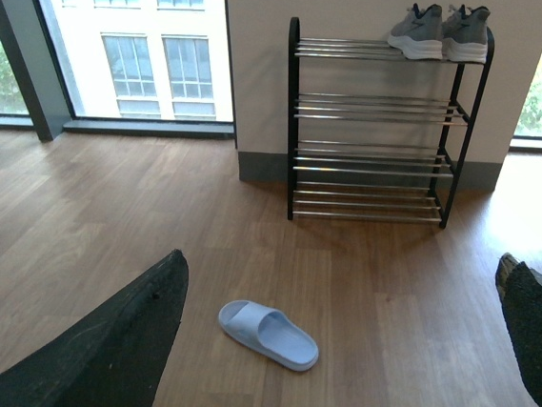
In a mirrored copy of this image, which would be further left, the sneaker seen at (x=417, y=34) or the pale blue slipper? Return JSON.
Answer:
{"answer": "the sneaker"}
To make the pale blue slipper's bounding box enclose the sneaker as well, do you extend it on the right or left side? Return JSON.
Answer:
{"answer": "right"}
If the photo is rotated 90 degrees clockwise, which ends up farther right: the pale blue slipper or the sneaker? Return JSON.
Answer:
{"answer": "the sneaker"}
